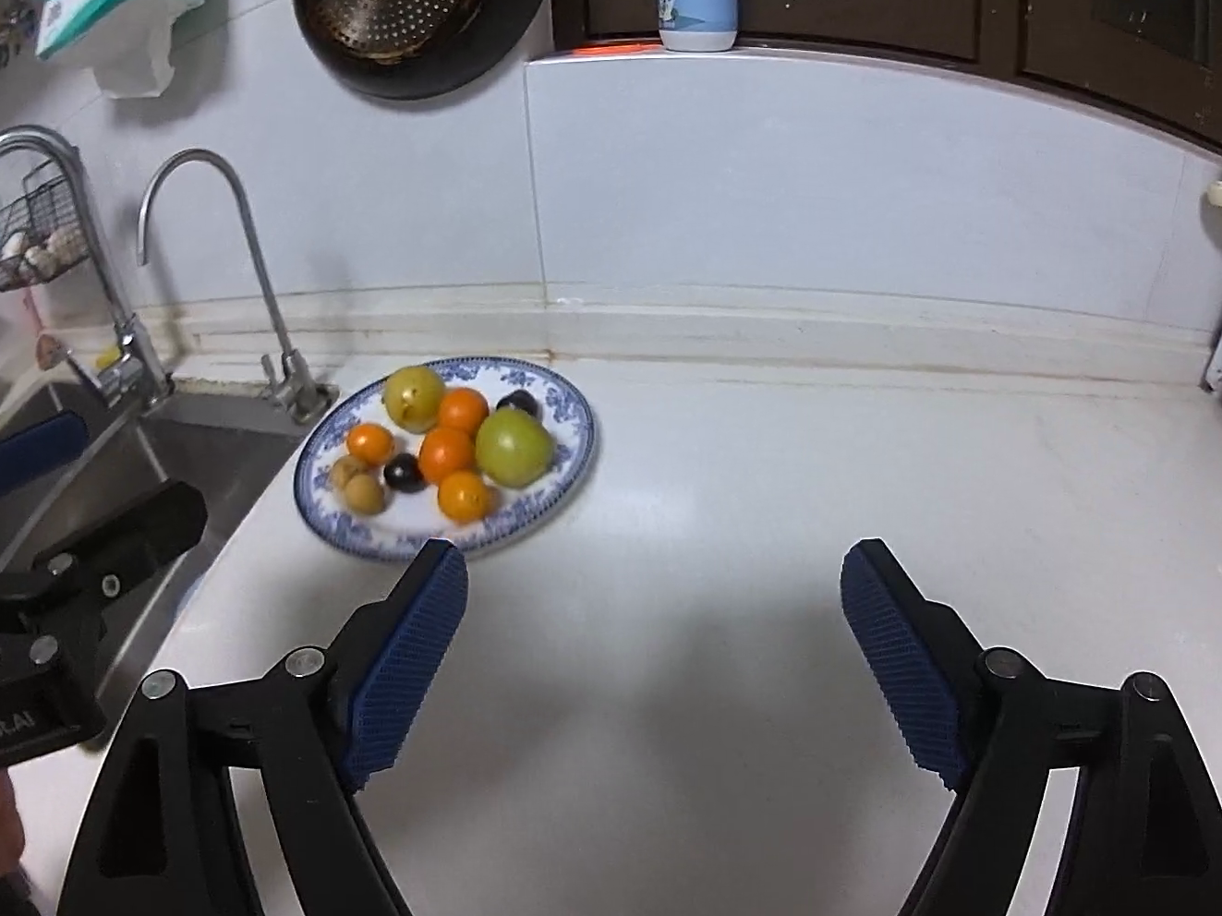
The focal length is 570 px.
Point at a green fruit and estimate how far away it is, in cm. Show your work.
Pixel: (514, 450)
Edges: (485, 420), (540, 476)
Span in pixels = sqrt((540 - 485)^2 + (476 - 420)^2) = 78 px
Actual span ≈ 4.8 cm
Depth = focal length * actual span / span in pixels = 570 * 4.8 / 78 = 35.1 cm
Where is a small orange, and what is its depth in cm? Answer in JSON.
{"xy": [448, 450], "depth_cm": 33.3}
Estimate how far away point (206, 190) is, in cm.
43.3
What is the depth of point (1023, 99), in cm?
33.1
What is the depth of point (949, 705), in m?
0.066
